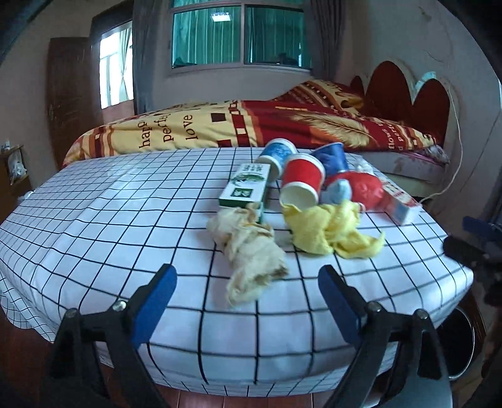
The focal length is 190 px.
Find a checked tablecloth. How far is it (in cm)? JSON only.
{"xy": [94, 220], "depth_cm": 25.0}
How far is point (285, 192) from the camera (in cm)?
24.6
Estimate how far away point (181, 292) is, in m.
0.16
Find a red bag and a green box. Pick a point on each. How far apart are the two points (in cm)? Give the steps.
Red bag: at (365, 188), depth: about 25.0 cm
Green box: at (246, 187), depth: about 25.7 cm
Gap in the image plane: about 18.3 cm
Depth gap = 25.7 - 25.0 = 0.7 cm
Total distance = sqrt(gap in the image plane^2 + depth gap^2) = sqrt(18.3^2 + 0.7^2) = 18.3 cm
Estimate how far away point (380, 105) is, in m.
1.07
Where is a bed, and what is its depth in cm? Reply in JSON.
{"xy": [220, 126], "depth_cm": 55.5}
